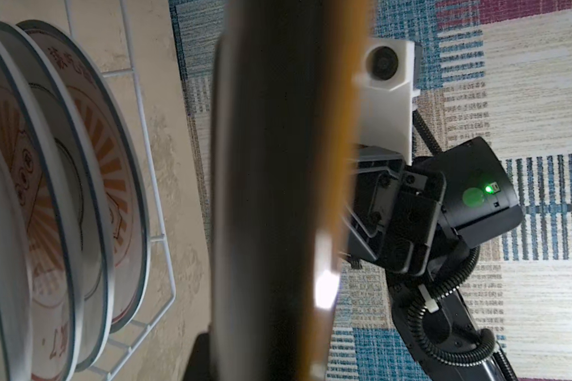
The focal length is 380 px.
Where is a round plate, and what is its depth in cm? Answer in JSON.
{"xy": [89, 90], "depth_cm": 19.9}
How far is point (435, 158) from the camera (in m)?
0.314
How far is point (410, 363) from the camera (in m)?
0.702
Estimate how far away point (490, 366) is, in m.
0.325
